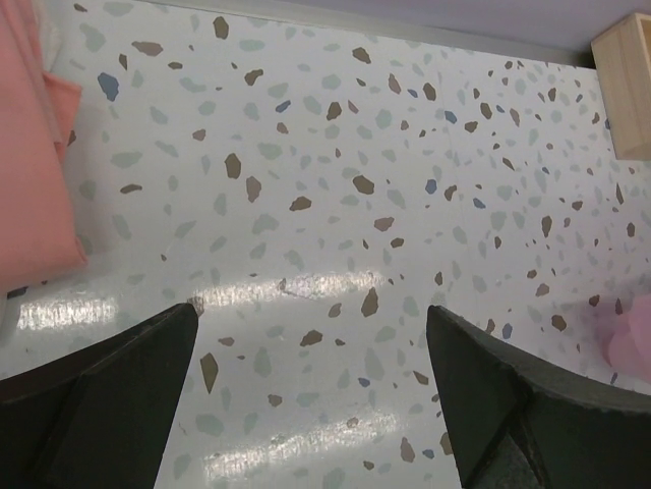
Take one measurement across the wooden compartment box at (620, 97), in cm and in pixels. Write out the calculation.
True size ≈ 16.4 cm
Opposite edges: (620, 20), (620, 159)
Size in pixels = 159 - 20 = 139 px
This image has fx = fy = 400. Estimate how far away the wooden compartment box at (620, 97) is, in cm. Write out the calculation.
Depth = focal length * true size / size in pixels = 400 * 16.4 / 139 = 47.2 cm
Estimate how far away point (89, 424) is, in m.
0.08
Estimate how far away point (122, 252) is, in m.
0.27
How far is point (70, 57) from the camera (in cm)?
27.9
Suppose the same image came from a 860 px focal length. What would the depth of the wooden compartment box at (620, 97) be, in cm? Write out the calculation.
Depth = focal length * true size / size in pixels = 860 * 16.4 / 139 = 101.5 cm
